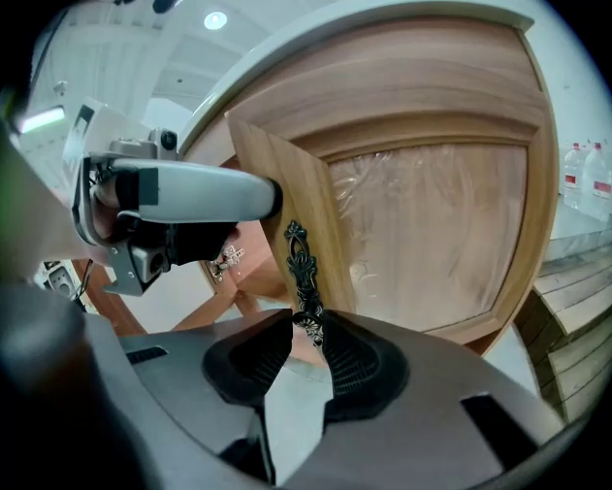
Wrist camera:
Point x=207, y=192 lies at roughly 0.060 metres from the camera.
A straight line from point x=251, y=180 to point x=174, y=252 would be 0.111 metres long.
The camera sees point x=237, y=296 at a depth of 0.363 metres.
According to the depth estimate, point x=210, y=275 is 0.304 metres from the camera.
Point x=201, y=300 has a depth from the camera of 0.281 metres.
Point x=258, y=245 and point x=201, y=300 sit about 0.235 metres from each other.
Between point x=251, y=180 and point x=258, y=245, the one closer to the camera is point x=251, y=180.
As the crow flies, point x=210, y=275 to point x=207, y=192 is 0.314 metres.
